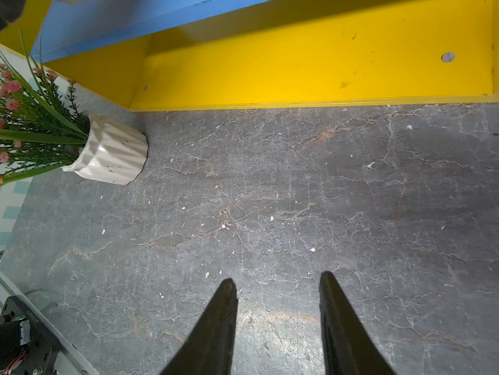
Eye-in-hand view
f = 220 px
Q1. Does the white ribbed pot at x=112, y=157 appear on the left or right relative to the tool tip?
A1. left

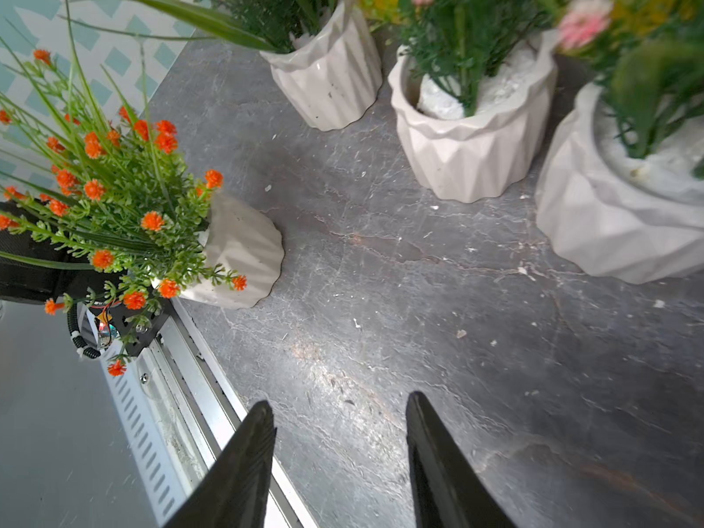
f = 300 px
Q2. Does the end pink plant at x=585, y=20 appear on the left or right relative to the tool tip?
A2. right

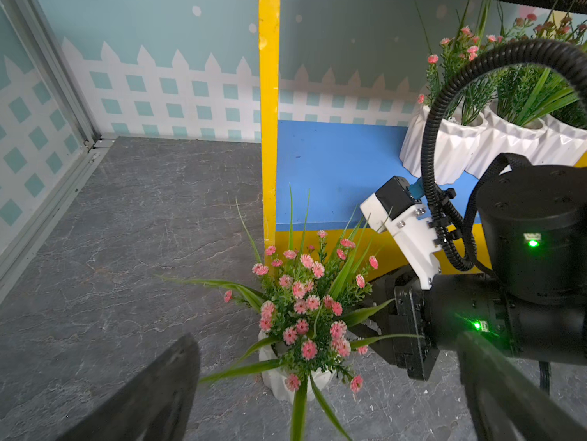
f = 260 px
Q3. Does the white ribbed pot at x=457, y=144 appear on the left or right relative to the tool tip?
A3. right

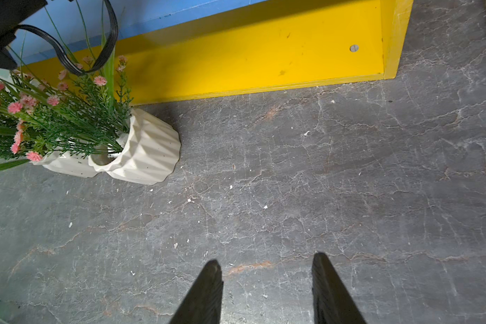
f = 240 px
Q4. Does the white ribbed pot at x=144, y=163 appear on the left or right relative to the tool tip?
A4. left

